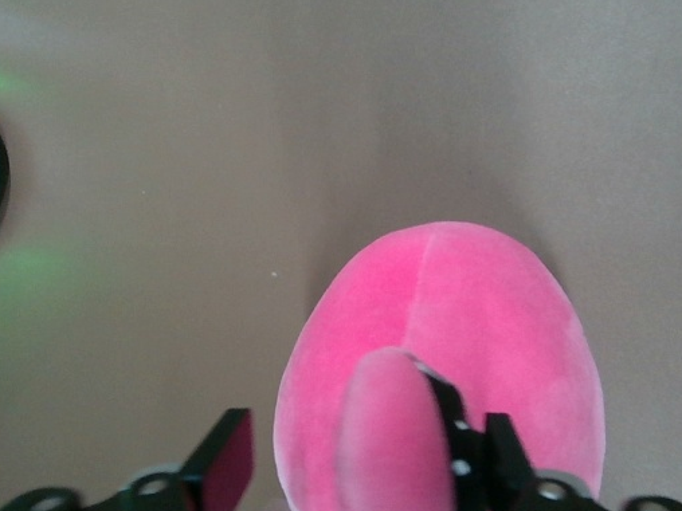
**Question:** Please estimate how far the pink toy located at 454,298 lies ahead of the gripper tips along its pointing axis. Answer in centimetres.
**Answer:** roughly 4.6 cm

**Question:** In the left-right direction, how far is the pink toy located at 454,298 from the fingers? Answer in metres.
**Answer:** 0.032 m to the right

